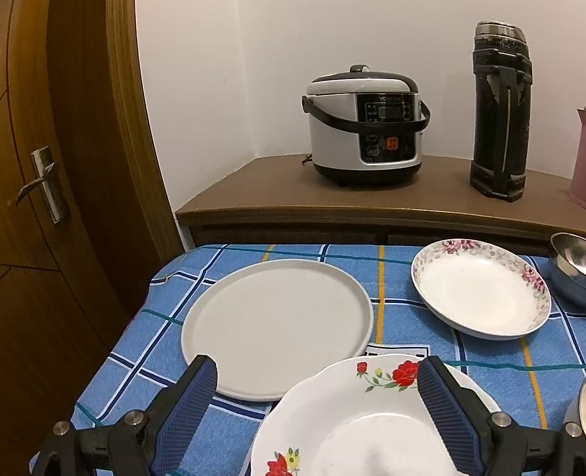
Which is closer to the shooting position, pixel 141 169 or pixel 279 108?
pixel 141 169

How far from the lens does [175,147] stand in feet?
1.626

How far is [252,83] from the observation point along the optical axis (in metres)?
0.738

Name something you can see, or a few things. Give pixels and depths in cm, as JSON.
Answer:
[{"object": "flat grey plate", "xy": [278, 328], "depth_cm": 28.0}, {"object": "red-flower plate", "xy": [359, 453], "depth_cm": 15.4}]

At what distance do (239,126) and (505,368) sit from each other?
0.759m

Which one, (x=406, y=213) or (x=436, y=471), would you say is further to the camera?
(x=406, y=213)

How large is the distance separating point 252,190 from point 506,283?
18.22 inches

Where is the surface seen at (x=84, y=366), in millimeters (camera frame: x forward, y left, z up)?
(451, 462, -251)

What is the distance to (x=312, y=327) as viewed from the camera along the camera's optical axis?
0.903 feet

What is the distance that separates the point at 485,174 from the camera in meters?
0.413

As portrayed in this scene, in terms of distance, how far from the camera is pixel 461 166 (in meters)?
0.599

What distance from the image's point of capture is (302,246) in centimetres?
42.1

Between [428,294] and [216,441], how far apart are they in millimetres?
255

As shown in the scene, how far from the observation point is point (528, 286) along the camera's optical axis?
0.842ft

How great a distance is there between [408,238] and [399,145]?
0.156 meters

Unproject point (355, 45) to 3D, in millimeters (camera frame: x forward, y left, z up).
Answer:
(618, -148, 516)

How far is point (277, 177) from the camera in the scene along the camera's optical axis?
0.605 meters
